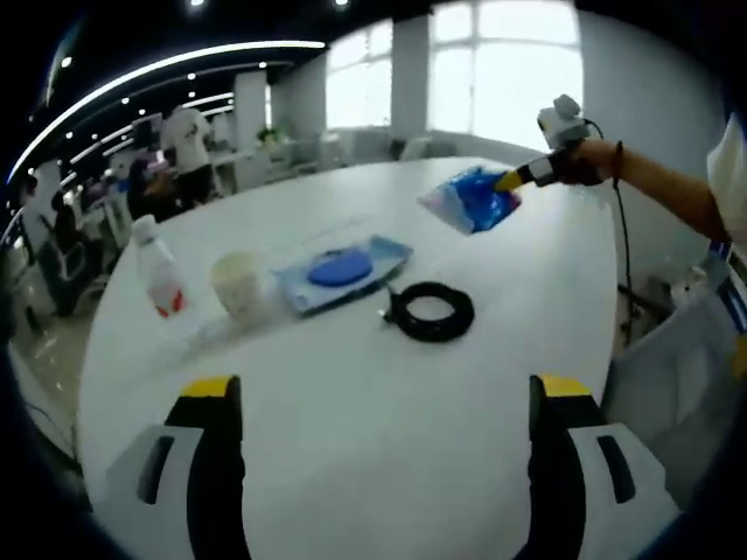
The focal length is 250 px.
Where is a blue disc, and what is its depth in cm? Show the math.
Pixel: (343, 267)
Edge pixels: (309, 274), (371, 262)
Apparent size = √((371 - 309)² + (274 - 262)²) = 63 px
True size ≈ 10.1 cm
Distance = focal length × true size / apparent size = 250 × 10.1 / 63 = 40.1 cm
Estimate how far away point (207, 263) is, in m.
0.410
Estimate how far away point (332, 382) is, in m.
0.231
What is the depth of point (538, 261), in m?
0.435
